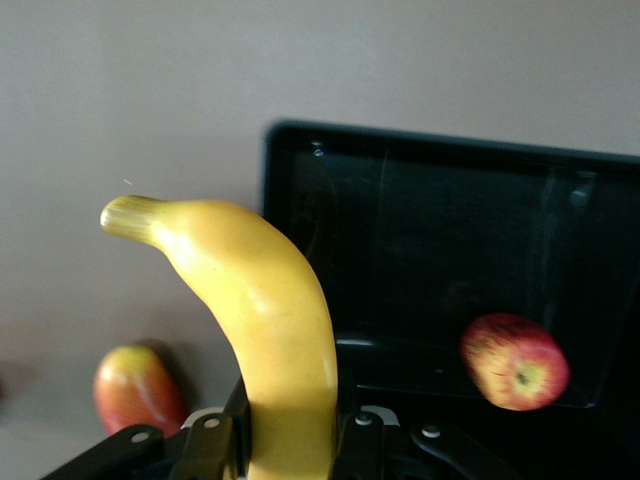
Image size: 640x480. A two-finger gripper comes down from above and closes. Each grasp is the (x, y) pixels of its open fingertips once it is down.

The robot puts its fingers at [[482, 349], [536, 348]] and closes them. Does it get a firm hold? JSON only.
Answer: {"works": false, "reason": "too_narrow"}

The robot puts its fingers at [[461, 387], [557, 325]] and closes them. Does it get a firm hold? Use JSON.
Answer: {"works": true}

